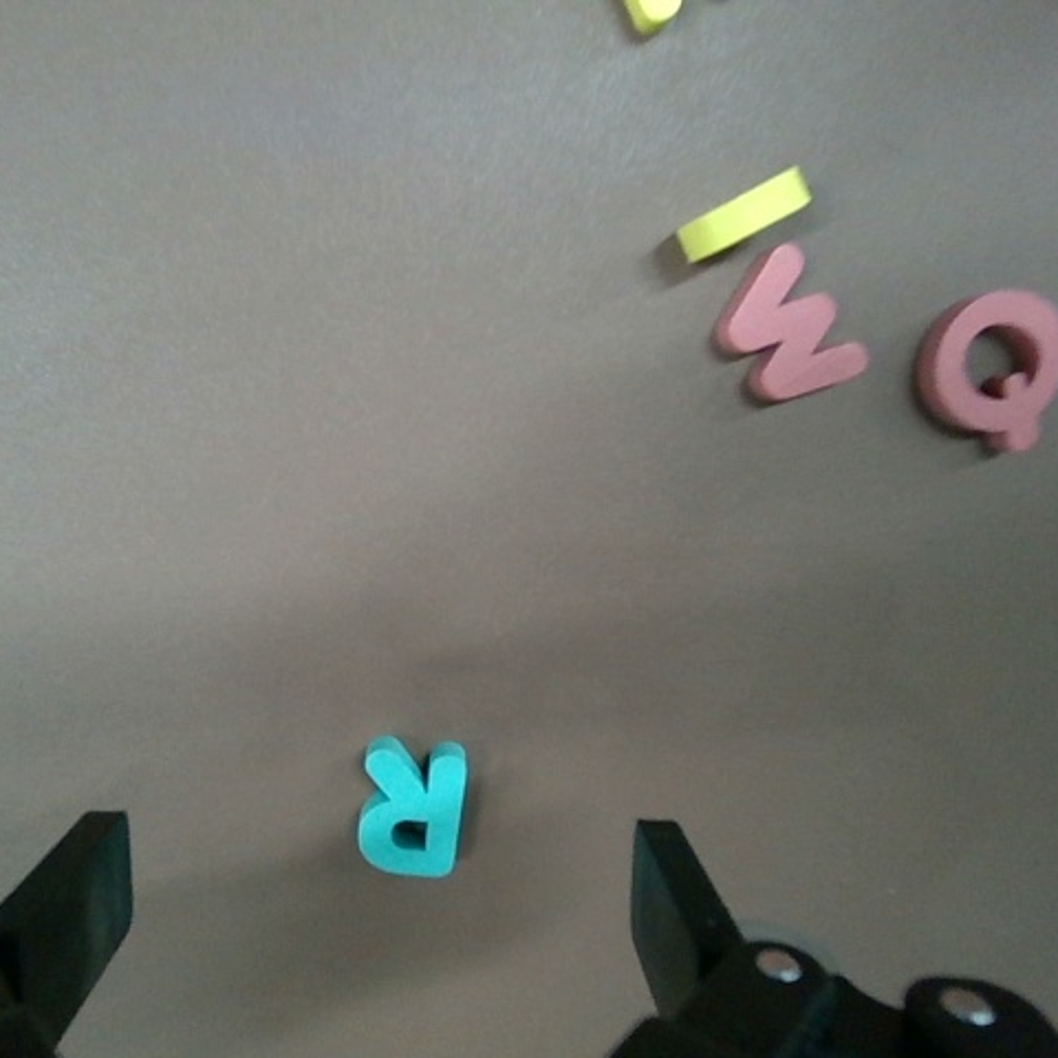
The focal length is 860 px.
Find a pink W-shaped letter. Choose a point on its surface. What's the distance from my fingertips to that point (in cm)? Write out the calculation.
Where the fingertips would meet: at (383, 861), depth: about 16.4 cm
Pink W-shaped letter: at (761, 320), depth: about 19.5 cm
Ahead = object depth - fingertip depth = 19.5 - 16.4 = 3.1 cm
Right of the fingertips: about 8.5 cm
Down from the fingertips: about -11.2 cm
Distance = sqrt(ahead^2 + right^2 + down^2) = sqrt(3.1^2 + 8.5^2 + (-11.2)^2) = 14.4 cm
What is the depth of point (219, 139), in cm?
18.8
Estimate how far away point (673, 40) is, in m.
0.19
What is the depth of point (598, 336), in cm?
20.0
